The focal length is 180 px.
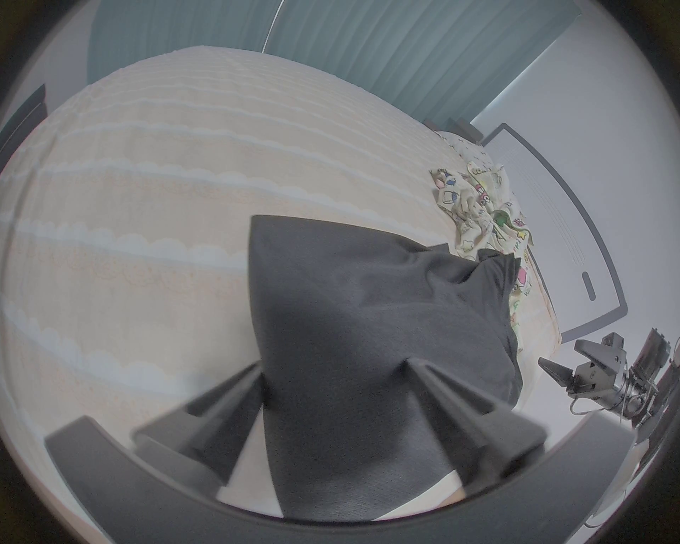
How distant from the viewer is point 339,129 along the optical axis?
0.273 meters

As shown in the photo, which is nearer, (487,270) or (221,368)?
(221,368)

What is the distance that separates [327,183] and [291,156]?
0.052 meters

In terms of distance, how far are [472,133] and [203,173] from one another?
72.33 inches

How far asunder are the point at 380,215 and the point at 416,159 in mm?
319

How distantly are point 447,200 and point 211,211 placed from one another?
0.356 m

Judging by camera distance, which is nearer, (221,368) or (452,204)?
(221,368)

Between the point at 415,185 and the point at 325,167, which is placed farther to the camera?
the point at 415,185

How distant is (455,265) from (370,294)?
0.130 metres

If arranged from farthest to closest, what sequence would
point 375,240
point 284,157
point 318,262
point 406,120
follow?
point 406,120, point 284,157, point 375,240, point 318,262

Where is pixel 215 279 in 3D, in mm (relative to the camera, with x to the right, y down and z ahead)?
(-74, 5, 99)

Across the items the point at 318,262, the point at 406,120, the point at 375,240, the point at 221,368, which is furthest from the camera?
the point at 406,120

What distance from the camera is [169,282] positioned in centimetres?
8.5

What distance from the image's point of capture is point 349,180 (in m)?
0.206

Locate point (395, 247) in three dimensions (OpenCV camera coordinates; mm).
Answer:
(51, -22, 161)

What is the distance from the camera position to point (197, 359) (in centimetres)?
7.7

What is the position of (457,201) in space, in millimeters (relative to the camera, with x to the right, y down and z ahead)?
(213, -126, 282)

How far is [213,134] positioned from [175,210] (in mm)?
114

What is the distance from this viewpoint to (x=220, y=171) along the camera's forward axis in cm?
13.2

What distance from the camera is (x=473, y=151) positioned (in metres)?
0.874

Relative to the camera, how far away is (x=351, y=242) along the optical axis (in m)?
0.139

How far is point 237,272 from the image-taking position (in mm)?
107

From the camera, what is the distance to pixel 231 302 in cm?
9.8
